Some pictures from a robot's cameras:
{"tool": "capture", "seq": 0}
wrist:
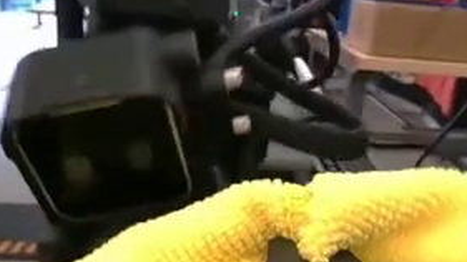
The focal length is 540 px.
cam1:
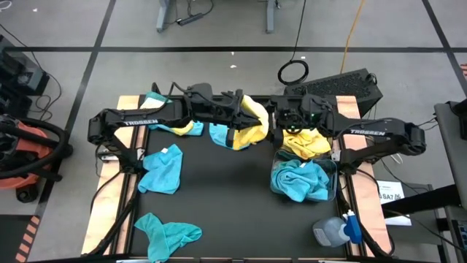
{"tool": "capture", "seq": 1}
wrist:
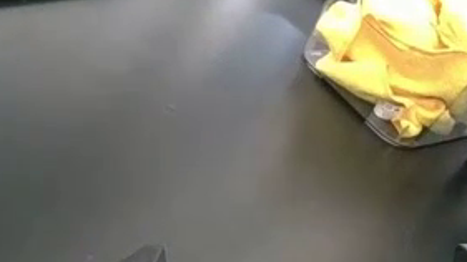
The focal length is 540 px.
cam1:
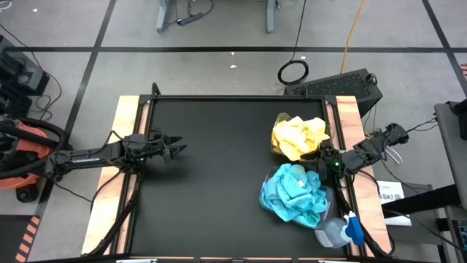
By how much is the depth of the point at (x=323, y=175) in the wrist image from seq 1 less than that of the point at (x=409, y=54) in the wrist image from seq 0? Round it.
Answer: 71 in
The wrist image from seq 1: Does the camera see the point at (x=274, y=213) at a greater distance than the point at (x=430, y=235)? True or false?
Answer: false
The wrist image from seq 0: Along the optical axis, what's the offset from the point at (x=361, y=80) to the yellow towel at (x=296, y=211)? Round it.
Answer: -84 in
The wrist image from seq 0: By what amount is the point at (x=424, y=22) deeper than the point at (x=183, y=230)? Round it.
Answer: 82 in
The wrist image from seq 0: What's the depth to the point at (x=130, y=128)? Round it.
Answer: 6 in
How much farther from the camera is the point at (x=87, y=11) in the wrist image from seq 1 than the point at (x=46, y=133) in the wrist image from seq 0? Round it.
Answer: 11 in
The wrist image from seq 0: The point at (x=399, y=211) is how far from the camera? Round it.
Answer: 4 in
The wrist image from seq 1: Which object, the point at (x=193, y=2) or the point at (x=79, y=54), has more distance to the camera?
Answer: the point at (x=193, y=2)
